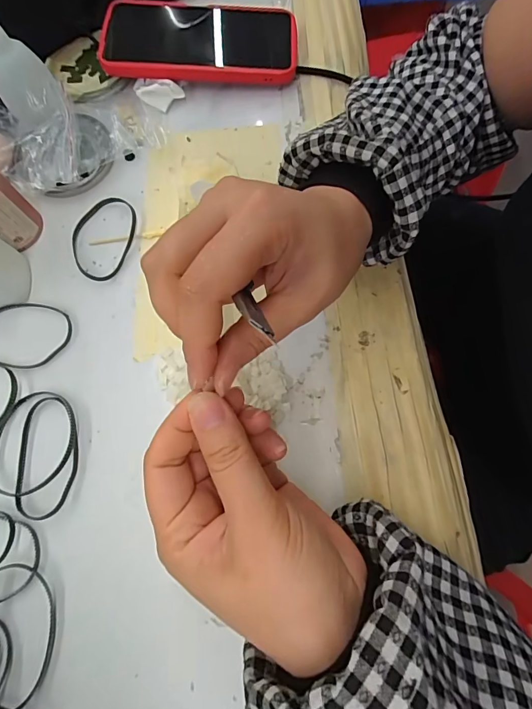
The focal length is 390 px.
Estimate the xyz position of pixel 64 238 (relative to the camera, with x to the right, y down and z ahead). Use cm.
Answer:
(-15.8, -9.3, 30.2)

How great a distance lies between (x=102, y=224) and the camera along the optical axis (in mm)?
304

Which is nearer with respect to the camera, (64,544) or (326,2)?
(64,544)

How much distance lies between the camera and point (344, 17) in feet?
1.135

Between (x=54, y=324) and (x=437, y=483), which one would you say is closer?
(x=437, y=483)

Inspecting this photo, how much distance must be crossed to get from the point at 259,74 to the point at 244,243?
26.2 cm

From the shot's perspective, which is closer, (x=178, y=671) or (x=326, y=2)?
(x=178, y=671)

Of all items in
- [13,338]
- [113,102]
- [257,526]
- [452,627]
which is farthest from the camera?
[113,102]

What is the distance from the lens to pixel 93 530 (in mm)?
251

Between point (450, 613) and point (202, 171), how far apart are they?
0.294 m

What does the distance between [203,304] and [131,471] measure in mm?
159

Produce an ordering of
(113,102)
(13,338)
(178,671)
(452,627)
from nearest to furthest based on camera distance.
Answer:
(452,627) < (178,671) < (13,338) < (113,102)

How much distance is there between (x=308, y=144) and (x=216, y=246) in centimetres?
11.6

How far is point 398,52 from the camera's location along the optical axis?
2.413ft

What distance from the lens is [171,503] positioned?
0.572 feet

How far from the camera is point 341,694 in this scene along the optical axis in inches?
5.38

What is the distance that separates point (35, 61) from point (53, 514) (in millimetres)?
336

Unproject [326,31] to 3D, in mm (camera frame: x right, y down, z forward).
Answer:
(56, -299, 338)

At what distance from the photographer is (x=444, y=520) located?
0.790 ft

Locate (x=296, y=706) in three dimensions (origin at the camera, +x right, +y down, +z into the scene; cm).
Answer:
(1.1, 12.2, 14.9)

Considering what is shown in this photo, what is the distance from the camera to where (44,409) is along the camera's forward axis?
0.265 meters

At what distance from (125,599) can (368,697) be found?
16.0cm

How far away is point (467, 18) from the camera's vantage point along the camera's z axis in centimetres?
25.8
